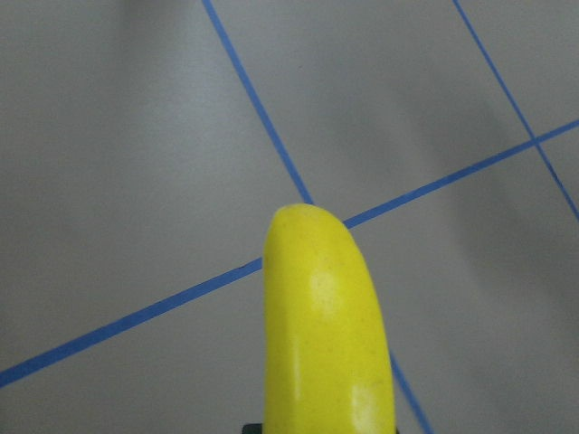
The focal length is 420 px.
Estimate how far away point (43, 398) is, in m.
0.296
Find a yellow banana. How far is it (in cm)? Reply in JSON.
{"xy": [328, 374], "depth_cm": 12.4}
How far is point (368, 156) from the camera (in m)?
0.477
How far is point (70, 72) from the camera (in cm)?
37.1
